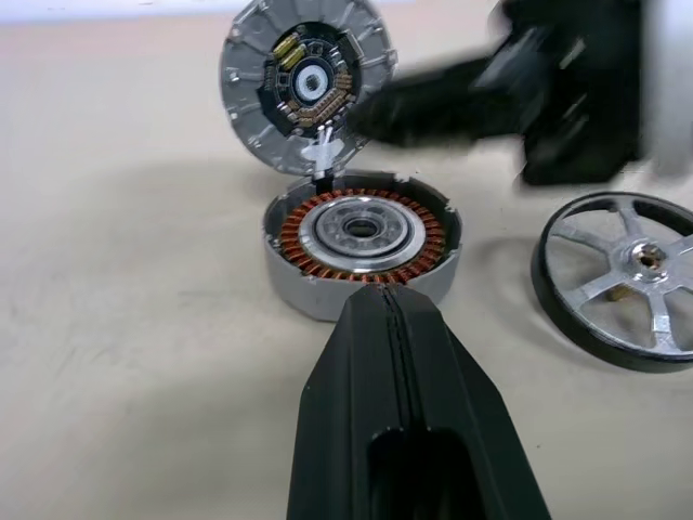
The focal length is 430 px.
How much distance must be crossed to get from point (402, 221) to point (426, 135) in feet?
0.209

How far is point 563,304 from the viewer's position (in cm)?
17.3

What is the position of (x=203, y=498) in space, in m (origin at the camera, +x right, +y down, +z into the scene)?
(-0.045, 0.076, 0.134)

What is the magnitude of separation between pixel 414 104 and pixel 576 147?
0.054 m

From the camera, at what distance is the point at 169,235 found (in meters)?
0.237

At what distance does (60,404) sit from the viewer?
15.8 centimetres

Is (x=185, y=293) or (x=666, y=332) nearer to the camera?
(x=666, y=332)

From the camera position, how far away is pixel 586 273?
0.700 ft

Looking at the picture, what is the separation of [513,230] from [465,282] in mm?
57

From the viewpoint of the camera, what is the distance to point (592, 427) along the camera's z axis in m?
0.152

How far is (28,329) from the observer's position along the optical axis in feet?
0.609

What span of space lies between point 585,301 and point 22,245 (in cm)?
28.2

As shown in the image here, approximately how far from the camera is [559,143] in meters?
0.126

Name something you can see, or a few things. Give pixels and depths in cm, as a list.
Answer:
- grey radially-lined disc [306, 87]: 21.3 cm
- motor housing [363, 255]: 18.8 cm
- spoked rotor [622, 280]: 17.3 cm

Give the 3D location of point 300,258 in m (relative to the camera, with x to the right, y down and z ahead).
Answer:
(-0.020, -0.001, 0.191)

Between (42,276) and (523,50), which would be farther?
(42,276)

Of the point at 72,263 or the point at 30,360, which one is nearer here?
the point at 30,360

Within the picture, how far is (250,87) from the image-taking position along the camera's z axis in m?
0.195
